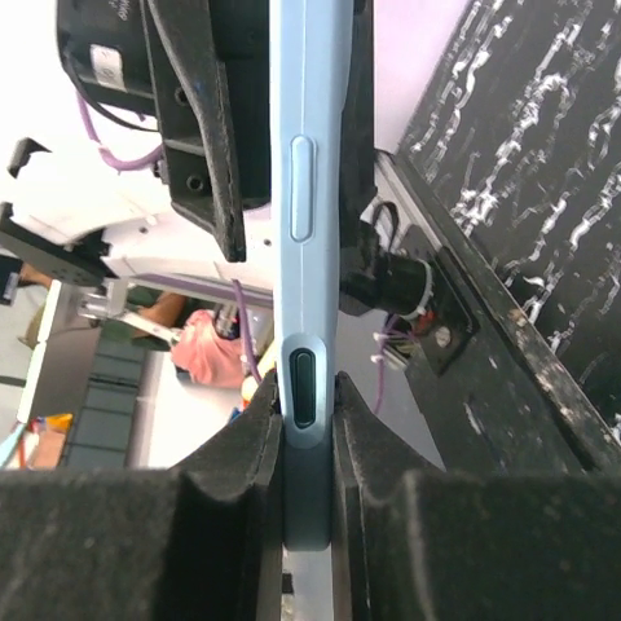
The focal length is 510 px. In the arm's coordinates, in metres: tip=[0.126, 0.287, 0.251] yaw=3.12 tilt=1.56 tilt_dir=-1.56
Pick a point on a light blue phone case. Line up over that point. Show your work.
Light blue phone case: at (311, 31)
Spot straight below the gripper: right of the image
Error right in the image: about 0.087 m (measured in the arm's xy plane; from this camera angle, the point appears left of the landing spot)
Error up in the image: about 0.010 m
Image right, in the arm's axes = (cos(yaw), sin(yaw)) = (cos(3.12), sin(3.12)) = (-1.000, 0.022)
Image up, in the arm's axes = (-sin(yaw), cos(yaw)) = (-0.022, -1.000)
Move = error right * image right + error up * image up = 0.087 * (-1.000, 0.022) + 0.010 * (-0.022, -1.000) = (-0.087, -0.008) m
Goal = tip + move = (0.126, 0.287) + (-0.087, -0.008) = (0.039, 0.279) m
Distance to move = sqrt((-0.087)^2 + (-0.008)^2) = 0.087 m
Lined up before moving (within 0.02 m)? 0.087 >= 0.02, so no
